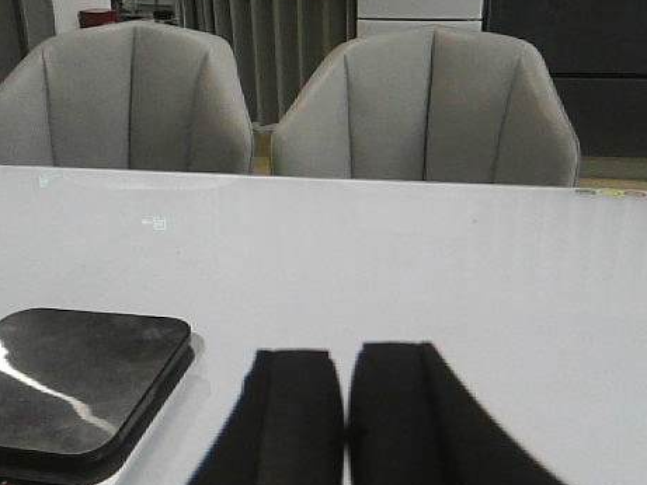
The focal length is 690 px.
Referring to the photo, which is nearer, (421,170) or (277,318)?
(277,318)

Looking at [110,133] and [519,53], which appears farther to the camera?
[110,133]

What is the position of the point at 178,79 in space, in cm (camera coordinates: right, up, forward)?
(-25.5, 28.8, 120.8)

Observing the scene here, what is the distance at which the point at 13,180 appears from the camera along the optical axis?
92.8 centimetres

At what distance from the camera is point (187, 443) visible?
1.395ft

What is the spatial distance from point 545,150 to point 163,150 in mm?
654

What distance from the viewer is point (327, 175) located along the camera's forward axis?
3.827 feet

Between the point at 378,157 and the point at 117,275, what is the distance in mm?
637

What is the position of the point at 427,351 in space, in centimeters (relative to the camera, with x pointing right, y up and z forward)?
(1.7, -1.7, 11.1)

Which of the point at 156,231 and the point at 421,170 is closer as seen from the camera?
the point at 156,231

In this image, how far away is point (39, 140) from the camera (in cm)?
122.6

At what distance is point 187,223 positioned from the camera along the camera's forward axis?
0.771 meters

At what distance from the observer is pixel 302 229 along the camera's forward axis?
0.749 meters

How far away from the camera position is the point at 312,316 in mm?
571

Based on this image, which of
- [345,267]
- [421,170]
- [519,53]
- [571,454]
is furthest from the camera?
[421,170]

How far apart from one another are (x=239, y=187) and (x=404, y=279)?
33.5 centimetres

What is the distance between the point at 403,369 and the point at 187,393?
0.388 m

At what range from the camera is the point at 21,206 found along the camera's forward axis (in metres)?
0.827

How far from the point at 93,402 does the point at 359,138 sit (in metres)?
0.849

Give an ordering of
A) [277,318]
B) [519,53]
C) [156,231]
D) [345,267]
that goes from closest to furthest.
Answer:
1. [277,318]
2. [345,267]
3. [156,231]
4. [519,53]

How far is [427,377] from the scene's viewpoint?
104mm

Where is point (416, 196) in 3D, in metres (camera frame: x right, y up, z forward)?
(0.113, 0.056, 0.841)

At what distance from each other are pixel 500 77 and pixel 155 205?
23.93 inches
